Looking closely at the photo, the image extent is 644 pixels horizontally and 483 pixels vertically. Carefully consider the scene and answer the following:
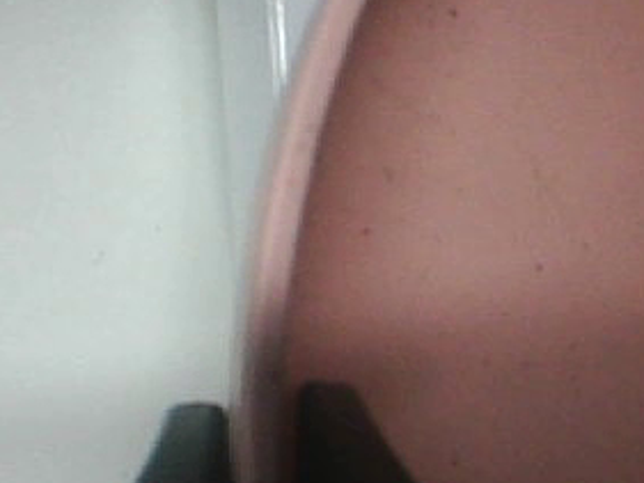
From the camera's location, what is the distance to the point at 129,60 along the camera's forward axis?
0.176 metres

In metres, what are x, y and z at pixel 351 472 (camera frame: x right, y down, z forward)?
(0.002, 0.020, 0.100)

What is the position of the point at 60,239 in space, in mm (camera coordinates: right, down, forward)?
(-40, 0, 173)

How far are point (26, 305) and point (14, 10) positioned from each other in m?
0.045

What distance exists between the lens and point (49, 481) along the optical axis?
0.566 ft

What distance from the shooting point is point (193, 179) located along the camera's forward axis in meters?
0.179

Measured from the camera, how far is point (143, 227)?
0.176 metres

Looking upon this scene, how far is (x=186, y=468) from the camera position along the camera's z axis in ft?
0.331

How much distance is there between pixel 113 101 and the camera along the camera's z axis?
0.175 metres

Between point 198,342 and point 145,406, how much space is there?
0.042ft

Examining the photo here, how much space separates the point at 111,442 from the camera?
0.175 m

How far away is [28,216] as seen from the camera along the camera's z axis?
0.564 feet

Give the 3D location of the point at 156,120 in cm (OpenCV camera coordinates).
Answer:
(-2.6, -1.9, 17.7)

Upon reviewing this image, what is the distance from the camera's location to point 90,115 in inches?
6.87
